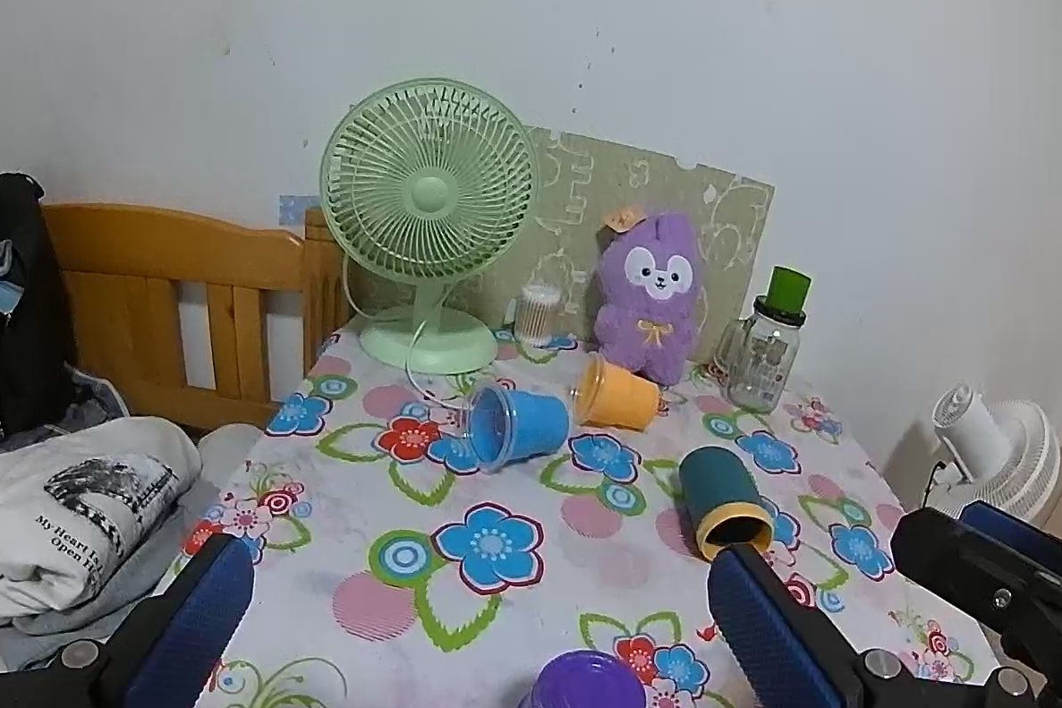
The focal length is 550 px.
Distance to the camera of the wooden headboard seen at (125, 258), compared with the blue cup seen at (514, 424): farther.
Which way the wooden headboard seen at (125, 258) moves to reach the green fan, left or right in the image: right.
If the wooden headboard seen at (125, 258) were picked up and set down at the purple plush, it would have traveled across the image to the right.
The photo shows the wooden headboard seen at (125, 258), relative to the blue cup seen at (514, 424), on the left.
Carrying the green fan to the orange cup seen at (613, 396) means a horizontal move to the right in the frame.
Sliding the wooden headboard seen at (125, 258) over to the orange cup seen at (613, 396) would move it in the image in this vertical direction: down.
